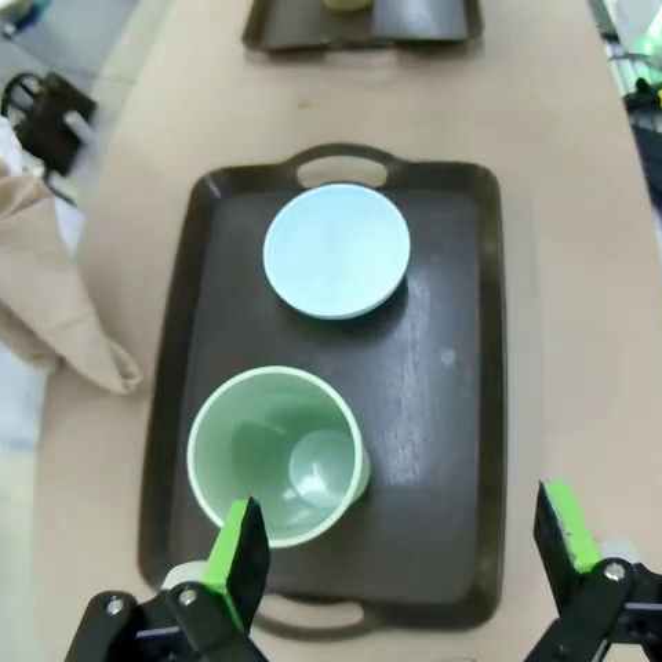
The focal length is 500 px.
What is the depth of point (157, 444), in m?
0.387
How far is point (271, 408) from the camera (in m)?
0.293
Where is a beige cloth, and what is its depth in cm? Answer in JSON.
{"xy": [31, 302], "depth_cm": 32.1}
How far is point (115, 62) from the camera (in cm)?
187.5
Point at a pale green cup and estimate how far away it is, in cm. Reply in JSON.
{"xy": [276, 435], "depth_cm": 33.4}
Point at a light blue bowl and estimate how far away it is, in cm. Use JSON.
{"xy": [338, 242], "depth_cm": 38.6}
